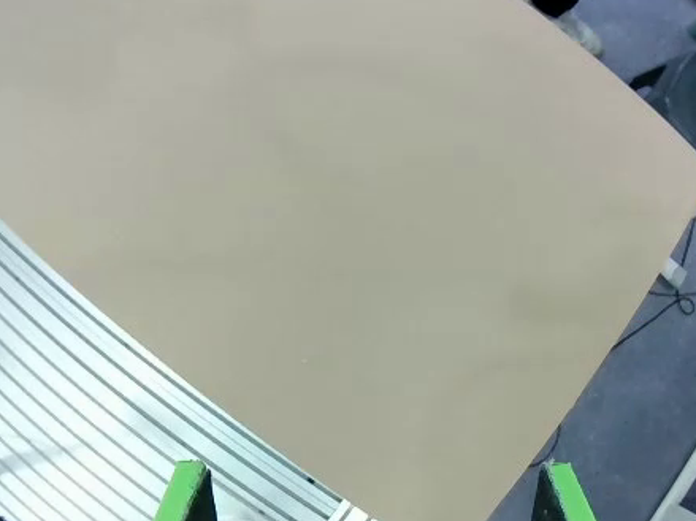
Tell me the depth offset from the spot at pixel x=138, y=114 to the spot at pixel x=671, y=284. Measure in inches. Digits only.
36.7
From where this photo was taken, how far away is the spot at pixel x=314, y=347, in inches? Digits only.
23.5
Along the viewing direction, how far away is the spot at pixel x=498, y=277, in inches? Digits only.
24.1
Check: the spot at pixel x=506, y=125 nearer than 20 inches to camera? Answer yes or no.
No
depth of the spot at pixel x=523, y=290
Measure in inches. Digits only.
24.1
